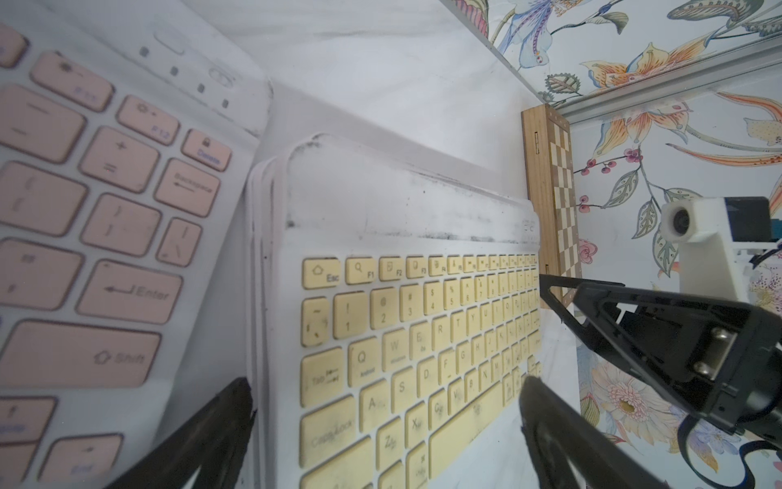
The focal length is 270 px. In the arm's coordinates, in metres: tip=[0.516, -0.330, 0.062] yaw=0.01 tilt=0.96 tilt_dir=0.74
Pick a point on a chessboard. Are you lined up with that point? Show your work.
Chessboard: pixel (547, 128)
Where the gripper would land if lowered straight down: (372, 386)
Gap right in the picture ~ 0.294 m
Gap up in the picture ~ 0.200 m
Picture right, in the arm's axes = (cos(yaw), sin(yaw)) = (cos(0.01), sin(0.01)) = (1.000, 0.010)
Picture up, in the arm's axes = (-sin(yaw), cos(yaw)) = (-0.010, 1.000)
Move = gap right * picture right + gap up * picture up = 0.294 * (1.000, 0.010) + 0.200 * (-0.010, 1.000) = (0.292, 0.203) m
Goal = tip + move = (0.516, -0.330) + (0.292, 0.203) = (0.808, -0.127) m
Distance to move = sqrt(0.292**2 + 0.203**2) = 0.356 m
Lined up (within 0.02 m)? 0.356 >= 0.02, so no
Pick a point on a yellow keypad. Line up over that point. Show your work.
Yellow keypad: pixel (384, 298)
Where the gripper would land if lowered straight down: (372, 386)
Gap right in the picture ~ 0.005 m
Gap up in the picture ~ 0.029 m
Picture right, in the arm's axes = (cos(yaw), sin(yaw)) = (cos(0.01), sin(0.01)) = (1.000, 0.010)
Picture up, in the arm's axes = (-sin(yaw), cos(yaw)) = (-0.010, 1.000)
Move = gap right * picture right + gap up * picture up = 0.005 * (1.000, 0.010) + 0.029 * (-0.010, 1.000) = (0.005, 0.029) m
Goal = tip + move = (0.516, -0.330) + (0.005, 0.029) = (0.521, -0.301) m
Distance to move = sqrt(0.005**2 + 0.029**2) = 0.029 m
Lined up before moving (within 0.02 m)? 0.029 >= 0.02, so no
